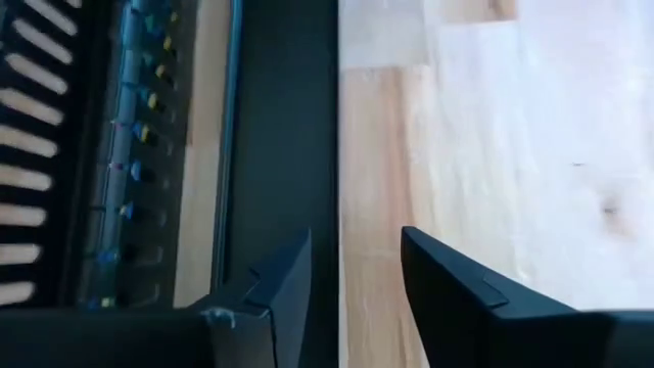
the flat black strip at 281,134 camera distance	151 millimetres
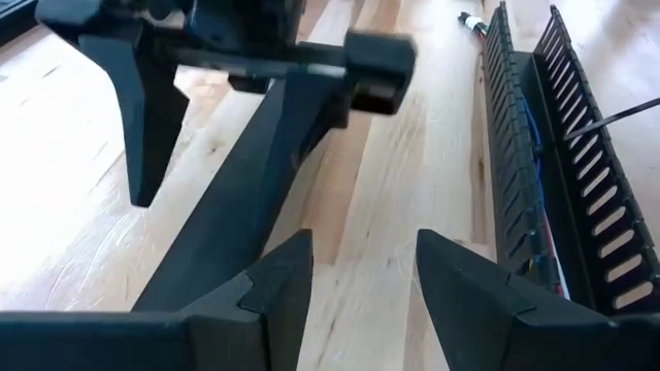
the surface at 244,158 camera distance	241 millimetres
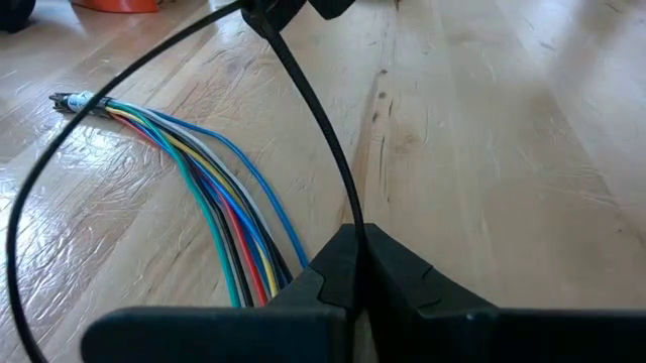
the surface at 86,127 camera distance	205 millimetres
